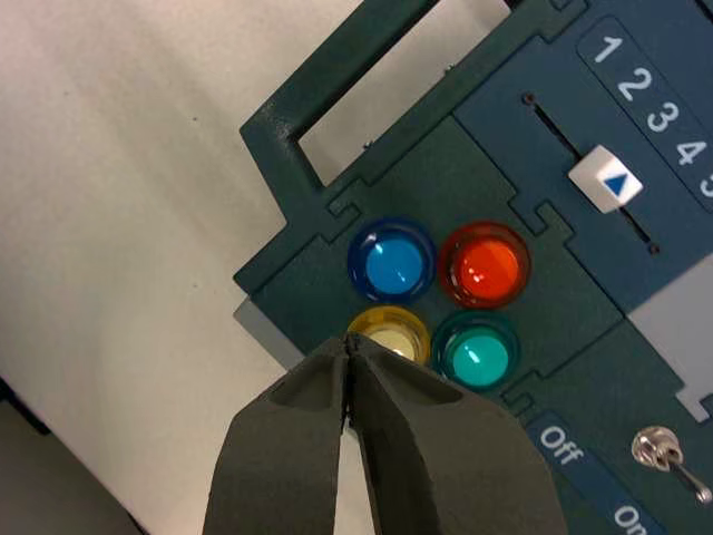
camera to pixel (x=214, y=330) distance pls
Measure in inches. 11.0 inches
Which is nearer to us in this shot, pixel (x=29, y=239) or pixel (x=648, y=341)? pixel (x=648, y=341)
I'd like the distance from the camera to pixel (x=272, y=106). Measure in inches. 6.7 inches
Along the viewing direction, how far away is pixel (x=241, y=93)? Measure in inches. 9.9 inches
Give me the direct distance from pixel (x=214, y=330) to pixel (x=465, y=94). Measure in inches. 7.6 inches
How far does pixel (x=241, y=93) sit from pixel (x=648, y=341)? Measure in inches. 8.7 inches
